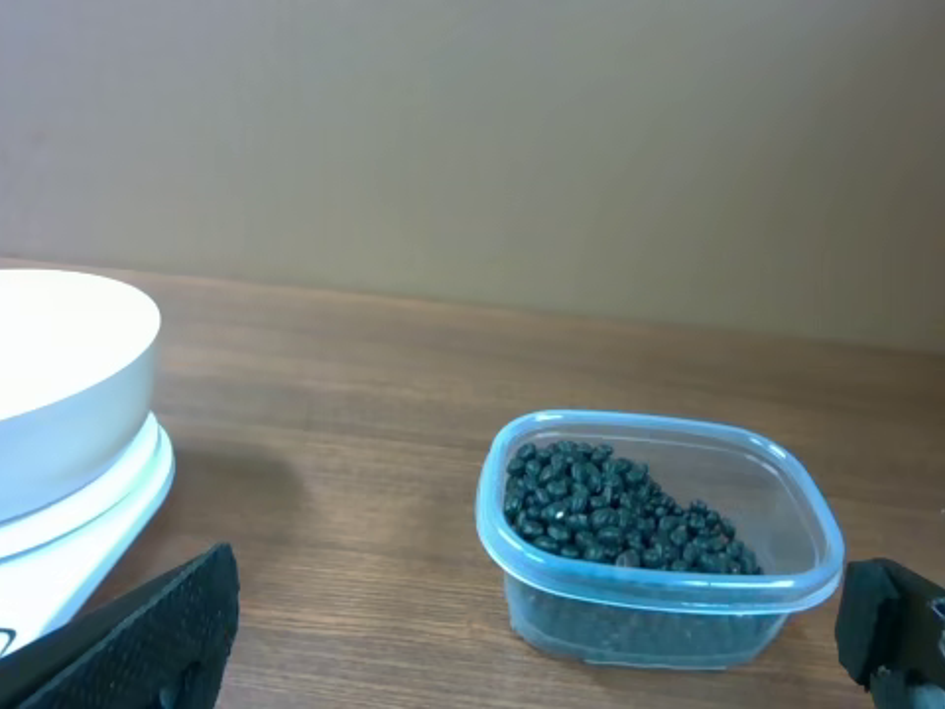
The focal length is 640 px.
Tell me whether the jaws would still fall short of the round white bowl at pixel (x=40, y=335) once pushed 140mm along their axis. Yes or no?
yes

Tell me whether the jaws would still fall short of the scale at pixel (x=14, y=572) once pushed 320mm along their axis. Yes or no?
no

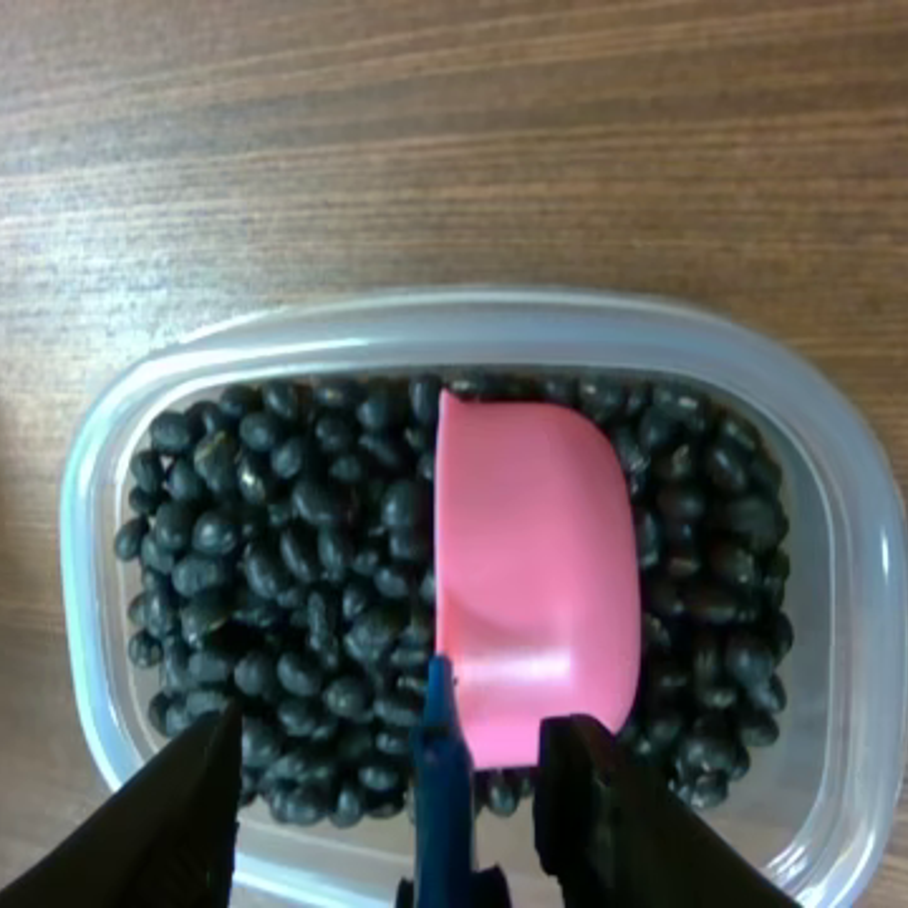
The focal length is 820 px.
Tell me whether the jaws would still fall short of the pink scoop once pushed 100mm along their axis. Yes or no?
no

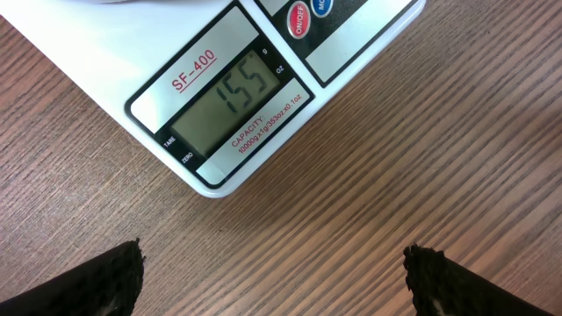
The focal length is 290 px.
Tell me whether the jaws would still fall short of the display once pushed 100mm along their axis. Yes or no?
no

